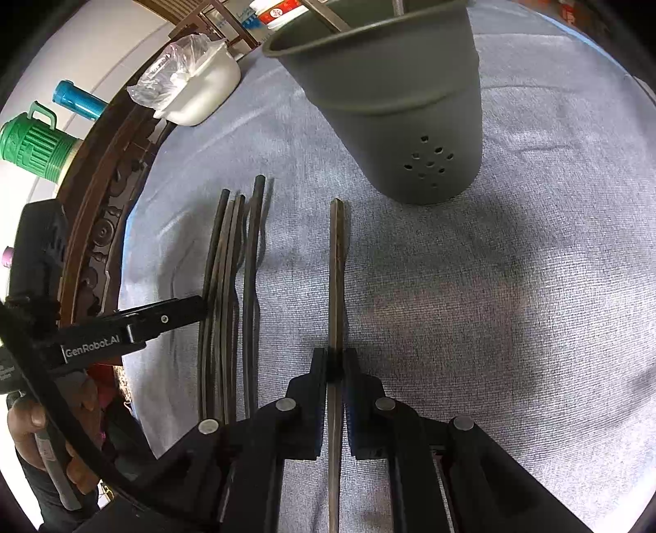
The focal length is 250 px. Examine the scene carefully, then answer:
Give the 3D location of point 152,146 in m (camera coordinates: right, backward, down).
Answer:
(-0.432, -0.417, -0.343)

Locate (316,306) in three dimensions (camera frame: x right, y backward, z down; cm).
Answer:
(-0.8, -13.6, 0.9)

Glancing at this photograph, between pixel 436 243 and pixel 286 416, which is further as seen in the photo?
pixel 436 243

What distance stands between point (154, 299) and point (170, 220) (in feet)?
0.331

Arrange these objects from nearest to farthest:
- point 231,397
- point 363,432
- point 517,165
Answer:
1. point 363,432
2. point 517,165
3. point 231,397

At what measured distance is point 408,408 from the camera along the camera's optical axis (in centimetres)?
7.8

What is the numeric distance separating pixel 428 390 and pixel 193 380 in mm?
178

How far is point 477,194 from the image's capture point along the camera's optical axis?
4.14 inches

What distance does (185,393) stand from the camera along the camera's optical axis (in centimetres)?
17.9

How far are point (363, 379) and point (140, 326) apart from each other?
13.7 centimetres

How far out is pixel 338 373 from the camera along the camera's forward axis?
12.0 centimetres

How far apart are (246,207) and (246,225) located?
0.018 metres

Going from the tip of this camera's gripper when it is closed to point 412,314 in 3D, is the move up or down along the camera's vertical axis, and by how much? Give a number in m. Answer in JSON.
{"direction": "up", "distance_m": 0.025}

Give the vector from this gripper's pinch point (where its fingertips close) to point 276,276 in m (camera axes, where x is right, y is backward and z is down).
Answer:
(-0.035, -0.025, -0.044)

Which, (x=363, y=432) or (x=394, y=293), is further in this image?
(x=394, y=293)

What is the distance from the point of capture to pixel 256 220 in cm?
16.9

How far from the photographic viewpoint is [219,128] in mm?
268

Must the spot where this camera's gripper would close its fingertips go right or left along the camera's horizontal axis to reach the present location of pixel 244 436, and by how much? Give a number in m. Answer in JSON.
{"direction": "left", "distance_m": 0.030}

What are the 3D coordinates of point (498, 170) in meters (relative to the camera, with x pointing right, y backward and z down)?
(0.088, -0.101, -0.062)

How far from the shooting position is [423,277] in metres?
0.111

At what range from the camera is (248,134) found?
0.724 feet

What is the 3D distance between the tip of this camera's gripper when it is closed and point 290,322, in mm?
33

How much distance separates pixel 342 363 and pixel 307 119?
0.632 feet

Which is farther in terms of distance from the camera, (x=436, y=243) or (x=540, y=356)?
(x=436, y=243)

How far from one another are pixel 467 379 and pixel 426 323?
0.032 meters

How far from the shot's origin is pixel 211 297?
0.567ft

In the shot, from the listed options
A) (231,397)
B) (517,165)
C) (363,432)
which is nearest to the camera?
(363,432)
